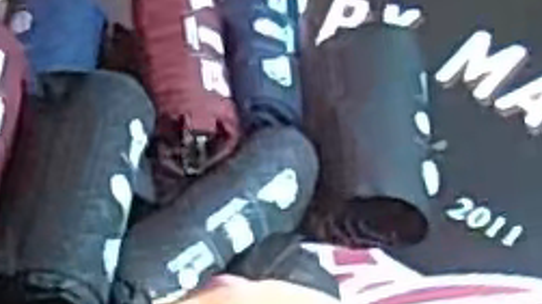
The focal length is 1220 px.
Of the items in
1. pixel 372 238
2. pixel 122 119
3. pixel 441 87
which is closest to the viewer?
pixel 122 119

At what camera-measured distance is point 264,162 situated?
2.319ft

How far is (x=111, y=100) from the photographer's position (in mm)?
660

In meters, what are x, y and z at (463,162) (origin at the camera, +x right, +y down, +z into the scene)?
(0.121, 0.007, 0.783)

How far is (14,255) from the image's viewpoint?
59.6 cm

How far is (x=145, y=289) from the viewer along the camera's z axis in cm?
65.2

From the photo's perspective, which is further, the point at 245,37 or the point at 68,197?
the point at 245,37

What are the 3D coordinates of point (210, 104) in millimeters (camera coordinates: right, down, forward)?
(-34, -27, 695)

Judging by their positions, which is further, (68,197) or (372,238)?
(372,238)

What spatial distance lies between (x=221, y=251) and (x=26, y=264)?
12.4 cm

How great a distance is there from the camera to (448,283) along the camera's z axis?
28.18 inches

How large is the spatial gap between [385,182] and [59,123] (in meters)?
0.188

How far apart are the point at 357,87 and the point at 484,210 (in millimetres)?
107

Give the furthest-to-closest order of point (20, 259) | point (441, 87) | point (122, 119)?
point (441, 87), point (122, 119), point (20, 259)

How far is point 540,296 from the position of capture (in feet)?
2.329

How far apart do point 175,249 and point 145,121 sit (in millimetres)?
73

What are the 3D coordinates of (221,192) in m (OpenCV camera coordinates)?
(-0.028, 0.023, 0.696)

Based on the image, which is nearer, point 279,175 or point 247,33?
point 279,175

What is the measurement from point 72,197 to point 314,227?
0.585 ft

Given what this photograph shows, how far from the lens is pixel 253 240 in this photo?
26.84 inches

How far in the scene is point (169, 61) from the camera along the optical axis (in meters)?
0.719

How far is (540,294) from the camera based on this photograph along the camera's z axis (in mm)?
711

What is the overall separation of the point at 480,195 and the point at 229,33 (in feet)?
0.608
